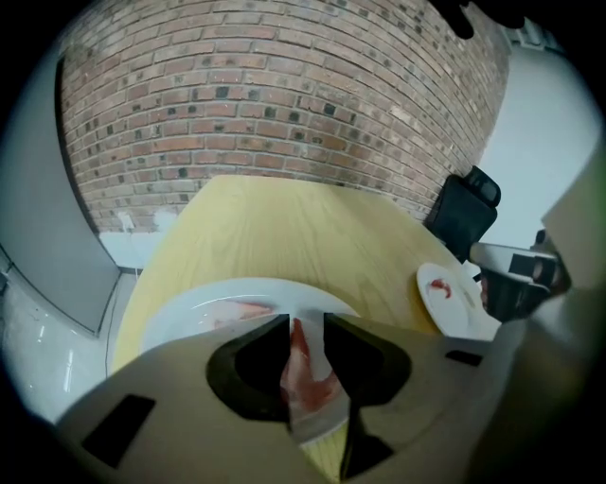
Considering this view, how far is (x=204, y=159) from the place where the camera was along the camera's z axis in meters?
0.436

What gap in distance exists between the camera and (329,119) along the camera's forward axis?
0.434 metres

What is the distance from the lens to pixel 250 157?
48.2 centimetres

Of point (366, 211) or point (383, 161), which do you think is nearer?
point (366, 211)

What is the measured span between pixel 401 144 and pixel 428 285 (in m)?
0.709

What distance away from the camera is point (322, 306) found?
0.116 m

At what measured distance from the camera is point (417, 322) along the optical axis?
128mm

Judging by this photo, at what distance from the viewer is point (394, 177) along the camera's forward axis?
2.144 ft

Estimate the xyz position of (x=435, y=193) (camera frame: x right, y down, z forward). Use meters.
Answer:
(0.918, -0.359, 0.775)

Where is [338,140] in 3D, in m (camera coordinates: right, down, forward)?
(0.131, -0.421, 0.496)

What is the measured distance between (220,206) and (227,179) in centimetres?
15.2

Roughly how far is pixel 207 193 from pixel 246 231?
0.160m

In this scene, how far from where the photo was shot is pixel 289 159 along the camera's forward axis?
1.706ft

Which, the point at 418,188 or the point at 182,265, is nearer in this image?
the point at 182,265

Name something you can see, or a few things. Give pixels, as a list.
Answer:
- shrimp (305, 372)
- dark chair (466, 213)
- brick wall (284, 104)

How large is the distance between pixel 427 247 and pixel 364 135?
0.516 meters

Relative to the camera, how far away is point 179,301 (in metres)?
0.089
